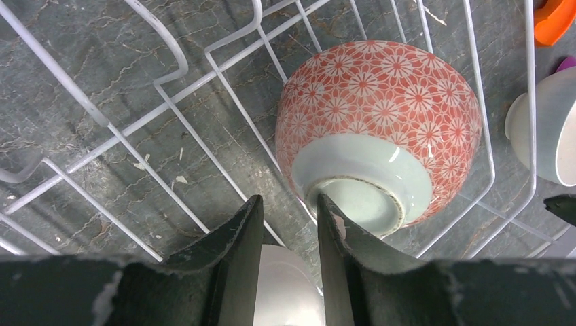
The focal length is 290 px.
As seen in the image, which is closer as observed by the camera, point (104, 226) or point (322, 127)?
point (322, 127)

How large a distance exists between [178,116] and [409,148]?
0.425 ft

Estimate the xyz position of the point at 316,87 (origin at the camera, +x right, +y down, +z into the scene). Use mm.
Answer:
(11, -35, 136)

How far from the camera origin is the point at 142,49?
158 mm

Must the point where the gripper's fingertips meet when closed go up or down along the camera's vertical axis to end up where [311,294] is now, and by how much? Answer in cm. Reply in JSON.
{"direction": "down", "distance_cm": 6.3}

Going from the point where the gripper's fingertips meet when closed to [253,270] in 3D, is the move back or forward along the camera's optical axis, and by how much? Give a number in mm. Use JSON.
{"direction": "back", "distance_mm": 42}

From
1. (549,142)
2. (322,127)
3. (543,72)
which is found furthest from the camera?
(543,72)

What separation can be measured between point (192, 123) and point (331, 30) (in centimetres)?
11.3

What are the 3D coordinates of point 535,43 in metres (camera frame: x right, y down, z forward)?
(0.245, -0.122, 0.293)

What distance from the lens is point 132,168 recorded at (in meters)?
0.174

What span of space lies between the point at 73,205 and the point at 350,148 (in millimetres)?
158

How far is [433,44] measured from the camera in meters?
0.242

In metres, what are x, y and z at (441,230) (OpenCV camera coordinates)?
(0.169, 0.076, 0.332)

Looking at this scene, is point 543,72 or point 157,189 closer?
point 157,189

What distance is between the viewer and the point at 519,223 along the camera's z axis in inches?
16.15

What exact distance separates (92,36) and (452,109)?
0.176 metres

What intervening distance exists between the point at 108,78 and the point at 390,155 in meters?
0.149

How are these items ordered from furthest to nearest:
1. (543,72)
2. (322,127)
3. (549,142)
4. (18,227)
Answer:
(543,72) > (549,142) > (18,227) > (322,127)

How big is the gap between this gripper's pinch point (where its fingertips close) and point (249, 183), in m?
0.068

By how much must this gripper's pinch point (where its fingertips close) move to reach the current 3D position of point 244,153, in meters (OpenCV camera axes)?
(-0.031, -0.026, 0.052)

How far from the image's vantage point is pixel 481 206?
0.353 metres

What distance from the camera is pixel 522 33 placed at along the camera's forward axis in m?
0.286

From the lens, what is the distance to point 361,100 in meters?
0.125

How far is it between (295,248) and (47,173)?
176 millimetres

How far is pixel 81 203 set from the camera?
6.62 inches

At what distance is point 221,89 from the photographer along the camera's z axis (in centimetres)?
18.1

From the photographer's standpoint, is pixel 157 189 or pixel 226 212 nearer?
pixel 157 189
